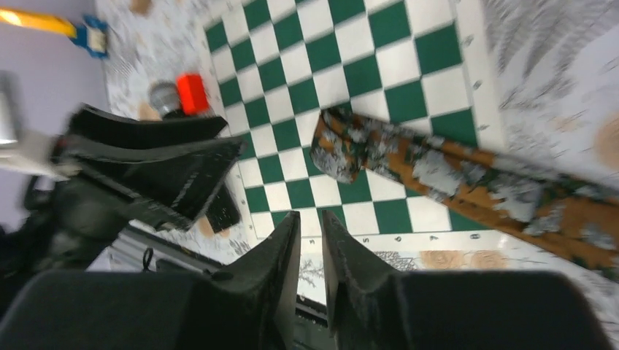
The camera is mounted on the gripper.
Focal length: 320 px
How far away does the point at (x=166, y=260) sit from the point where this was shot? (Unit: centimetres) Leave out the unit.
58.4

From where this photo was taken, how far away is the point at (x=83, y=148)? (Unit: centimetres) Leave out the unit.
19.6

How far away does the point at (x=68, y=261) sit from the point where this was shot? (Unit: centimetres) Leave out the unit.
23.8

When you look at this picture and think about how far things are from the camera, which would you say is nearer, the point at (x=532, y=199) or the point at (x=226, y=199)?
point at (x=532, y=199)

